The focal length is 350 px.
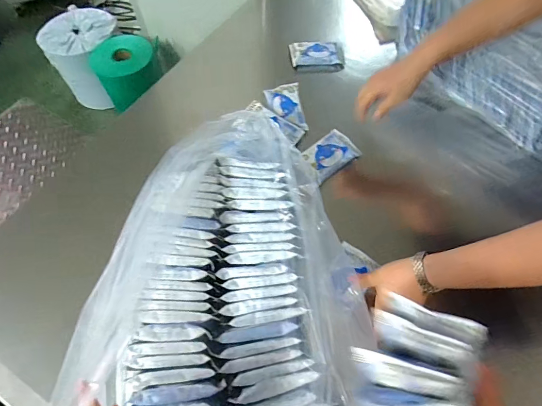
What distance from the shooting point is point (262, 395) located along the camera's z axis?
0.482 m

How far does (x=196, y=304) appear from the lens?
539 mm

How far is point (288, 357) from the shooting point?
505 millimetres

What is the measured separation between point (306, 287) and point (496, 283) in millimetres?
255

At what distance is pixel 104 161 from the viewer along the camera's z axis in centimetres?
106.2

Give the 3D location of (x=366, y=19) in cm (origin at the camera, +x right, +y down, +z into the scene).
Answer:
(28.5, -54.8, 103.9)

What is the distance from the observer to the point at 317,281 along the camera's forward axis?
0.530 metres

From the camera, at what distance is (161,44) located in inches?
67.91

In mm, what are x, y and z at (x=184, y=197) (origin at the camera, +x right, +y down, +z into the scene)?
(-147, -9, 596)

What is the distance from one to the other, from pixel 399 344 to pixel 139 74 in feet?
5.445

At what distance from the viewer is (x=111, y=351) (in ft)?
1.550

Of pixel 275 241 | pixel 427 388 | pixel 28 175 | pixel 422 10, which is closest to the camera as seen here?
pixel 427 388

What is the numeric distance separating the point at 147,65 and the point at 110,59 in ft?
0.516

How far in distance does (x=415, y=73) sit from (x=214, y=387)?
596mm

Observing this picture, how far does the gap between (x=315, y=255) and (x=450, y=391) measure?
29.1 centimetres

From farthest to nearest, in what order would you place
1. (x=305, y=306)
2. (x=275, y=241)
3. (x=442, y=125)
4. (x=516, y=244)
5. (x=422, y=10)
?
(x=442, y=125) > (x=422, y=10) > (x=275, y=241) > (x=305, y=306) > (x=516, y=244)

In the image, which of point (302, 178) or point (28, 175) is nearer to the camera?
point (302, 178)

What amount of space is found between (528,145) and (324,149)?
1.542 feet

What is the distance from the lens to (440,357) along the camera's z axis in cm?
29.9

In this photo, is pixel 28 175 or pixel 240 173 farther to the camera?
pixel 28 175

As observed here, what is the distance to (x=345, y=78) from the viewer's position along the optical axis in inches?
40.69

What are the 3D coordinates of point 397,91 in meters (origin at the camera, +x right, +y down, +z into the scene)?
(0.231, -0.204, 0.634)

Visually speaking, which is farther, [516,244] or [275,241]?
[275,241]
